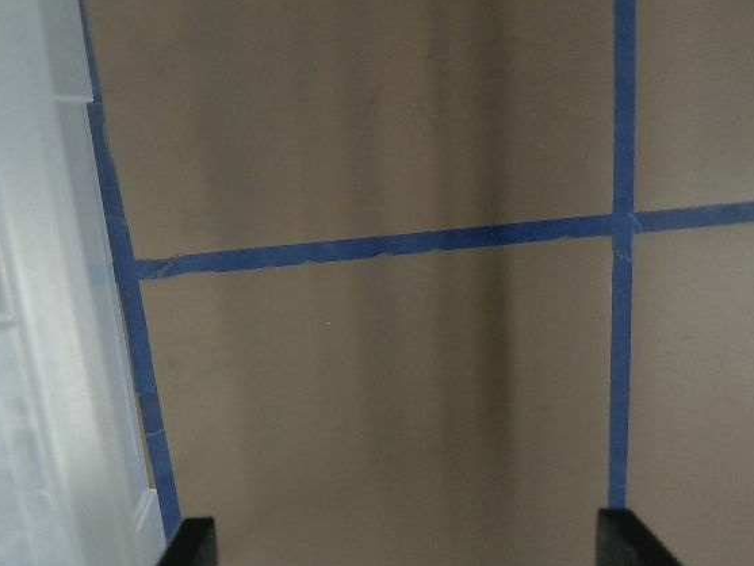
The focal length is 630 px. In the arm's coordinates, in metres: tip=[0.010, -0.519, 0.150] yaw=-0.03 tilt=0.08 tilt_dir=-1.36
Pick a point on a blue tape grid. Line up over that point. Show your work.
Blue tape grid: at (379, 245)
Spot straight below the gripper: (372, 354)
Gap right in the picture: about 0.003 m
Gap up in the picture: about 0.055 m
Picture right, in the arm's axes = (cos(yaw), sin(yaw)) = (cos(-0.03), sin(-0.03)) = (1.000, -0.030)
Picture up, in the arm's axes = (-sin(yaw), cos(yaw)) = (0.030, 1.000)
Move = gap right * picture right + gap up * picture up = 0.003 * (1.000, -0.030) + 0.055 * (0.030, 1.000) = (0.005, 0.055) m
Target = tip + move = (0.010, -0.519) + (0.005, 0.055) = (0.015, -0.464) m
Length of the move = sqrt(0.005^2 + 0.055^2) = 0.055 m
Already lined up (within 0.02 m)? 0.055 >= 0.02, so no
